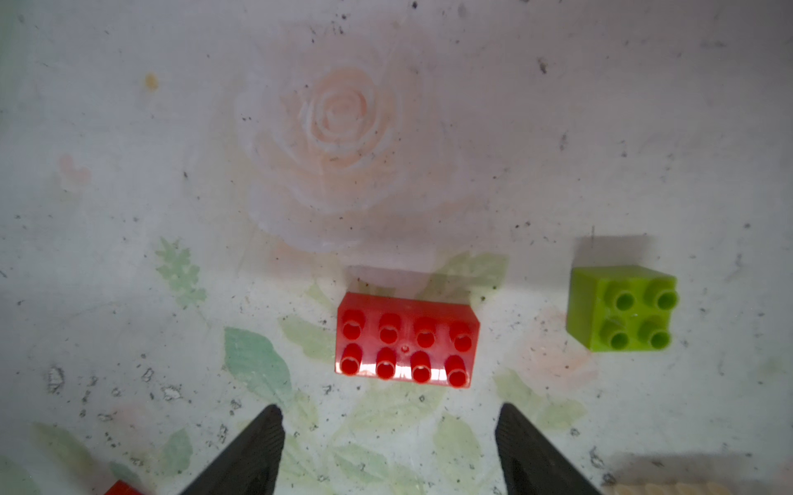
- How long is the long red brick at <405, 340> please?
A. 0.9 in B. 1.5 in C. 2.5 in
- C
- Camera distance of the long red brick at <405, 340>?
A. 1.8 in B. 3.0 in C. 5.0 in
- C
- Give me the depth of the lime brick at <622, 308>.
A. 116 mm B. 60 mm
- A
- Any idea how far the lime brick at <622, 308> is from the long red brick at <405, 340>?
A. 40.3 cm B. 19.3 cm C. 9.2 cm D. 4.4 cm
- C
